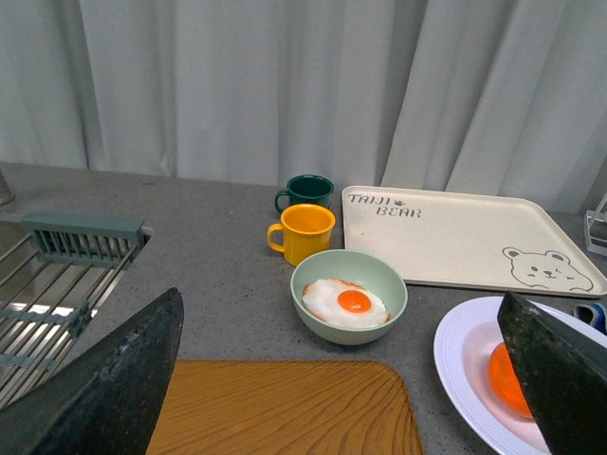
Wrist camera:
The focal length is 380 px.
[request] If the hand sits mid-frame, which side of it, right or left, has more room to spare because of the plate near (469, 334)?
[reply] Left
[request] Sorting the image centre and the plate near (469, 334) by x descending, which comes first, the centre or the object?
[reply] The object
